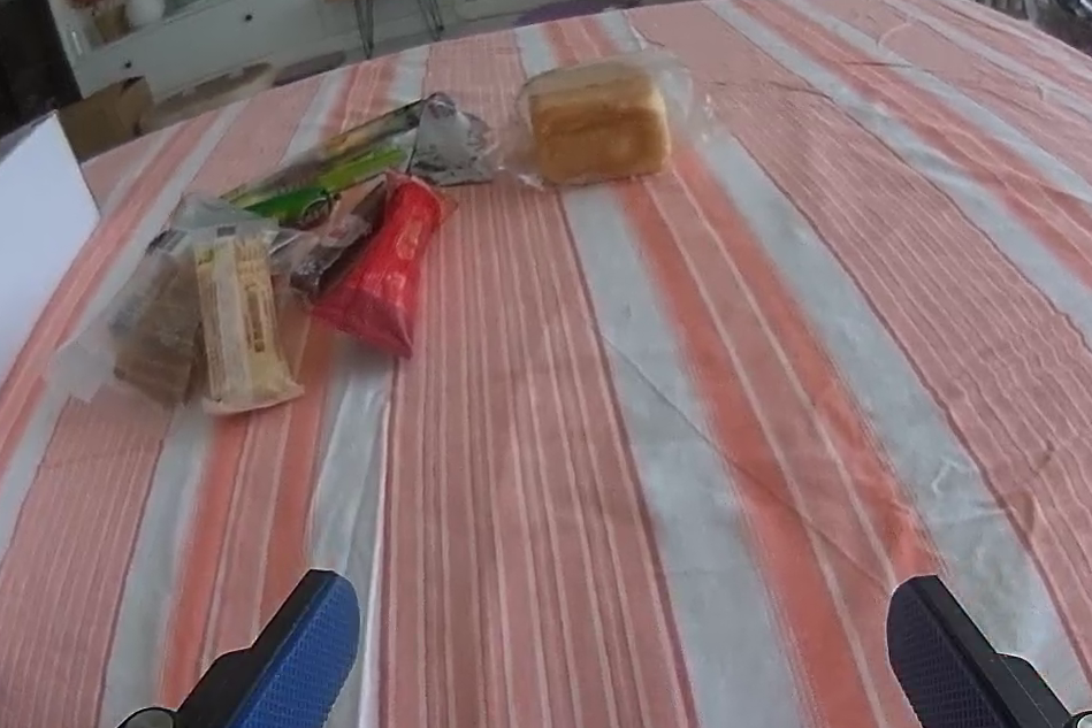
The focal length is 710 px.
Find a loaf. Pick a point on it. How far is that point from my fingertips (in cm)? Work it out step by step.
Where the fingertips would meet: at (620, 575), depth ≈ 12.9 cm
Loaf: at (602, 122), depth ≈ 34.1 cm
Forward = object depth − fingertip depth = 34.1 − 12.9 = 21.2 cm
Right of the fingertips ≈ -0.7 cm
Down from the fingertips ≈ -16.7 cm
Distance = √(forward² + right² + down²) = √(21.2² + (-0.7)² + (-16.7)²) = 27.0 cm
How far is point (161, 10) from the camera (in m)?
2.218
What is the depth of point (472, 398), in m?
0.256
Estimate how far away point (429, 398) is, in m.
0.259
